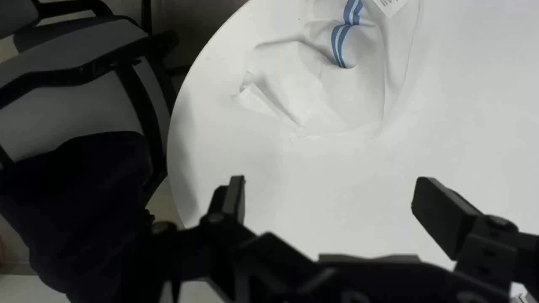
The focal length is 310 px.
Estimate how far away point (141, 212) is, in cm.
54.9
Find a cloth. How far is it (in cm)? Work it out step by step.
Location: (324, 78)
Opposite edges: (247, 68), (406, 68)
Span in the image = 406 - 247 = 159 px
Physical span ~ 26.3 cm
Depth = focal length * physical span / span in the image = 310 * 26.3 / 159 = 51.3 cm
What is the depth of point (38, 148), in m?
0.458
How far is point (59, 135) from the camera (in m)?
0.512
